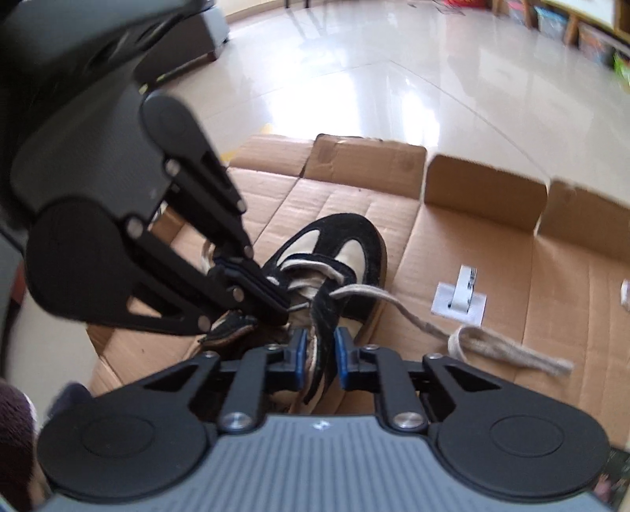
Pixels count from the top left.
nearer of the spot at x=443, y=173 and the spot at x=506, y=88 - the spot at x=443, y=173
sensor-to-spot at x=248, y=84 distance - 62.4 centimetres
nearer the camera, the spot at x=422, y=307 or the spot at x=228, y=355 - the spot at x=228, y=355
measured distance the spot at x=443, y=173 to the spot at x=248, y=84 - 60.3 centimetres
